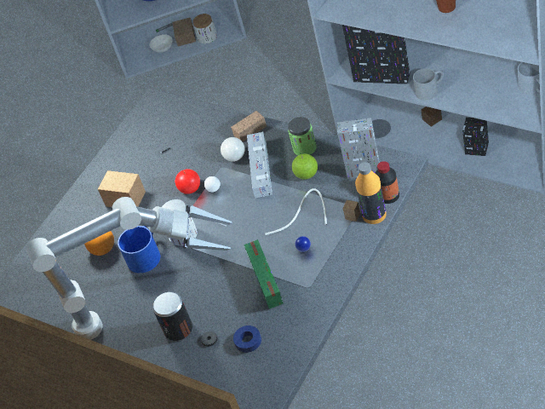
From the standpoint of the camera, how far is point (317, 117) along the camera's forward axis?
14.873 ft

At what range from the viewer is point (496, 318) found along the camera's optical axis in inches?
148.07

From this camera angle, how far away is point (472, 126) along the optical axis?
4152 mm

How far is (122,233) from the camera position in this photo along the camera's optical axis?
3.012m

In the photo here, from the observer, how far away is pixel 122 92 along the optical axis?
486.1 cm

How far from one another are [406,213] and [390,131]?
0.409 meters

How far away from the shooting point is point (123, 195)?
3135 mm

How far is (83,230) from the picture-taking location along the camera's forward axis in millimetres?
2729

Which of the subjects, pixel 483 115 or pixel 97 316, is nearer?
pixel 97 316

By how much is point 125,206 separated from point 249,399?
1.780ft

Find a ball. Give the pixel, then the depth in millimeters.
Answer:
(302, 244), 2930 millimeters

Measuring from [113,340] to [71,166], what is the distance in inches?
72.62

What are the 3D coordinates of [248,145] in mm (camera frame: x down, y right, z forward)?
(-163, -67, 3194)

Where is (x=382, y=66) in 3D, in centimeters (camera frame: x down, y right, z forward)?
(-48.3, 38.5, 406.4)

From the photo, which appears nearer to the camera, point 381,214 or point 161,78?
point 381,214

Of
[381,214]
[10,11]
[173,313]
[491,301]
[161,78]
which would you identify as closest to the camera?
[173,313]

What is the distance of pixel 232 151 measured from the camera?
10.410 ft

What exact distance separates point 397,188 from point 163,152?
709mm
